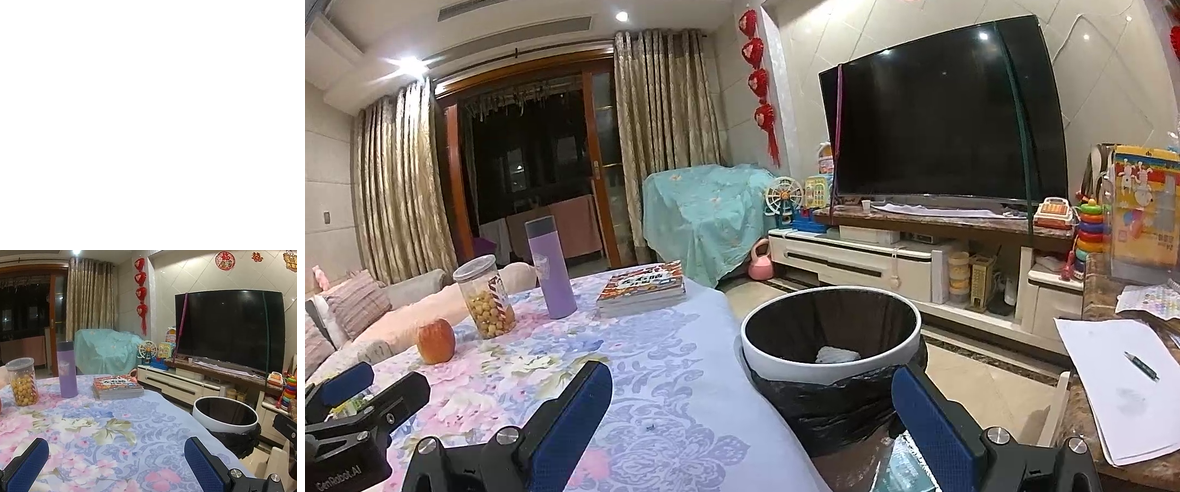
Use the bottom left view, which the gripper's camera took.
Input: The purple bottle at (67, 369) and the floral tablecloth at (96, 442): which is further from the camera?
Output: Probably the purple bottle.
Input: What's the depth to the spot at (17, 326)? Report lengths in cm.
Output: It's 256.2 cm away.
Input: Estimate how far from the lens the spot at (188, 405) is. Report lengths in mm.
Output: Looks like 1599 mm.
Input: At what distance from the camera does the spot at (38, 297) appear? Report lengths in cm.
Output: About 265.6 cm from the camera.
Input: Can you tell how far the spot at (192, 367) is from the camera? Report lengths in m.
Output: It's 1.546 m away.
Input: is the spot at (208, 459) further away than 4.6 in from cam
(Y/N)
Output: N
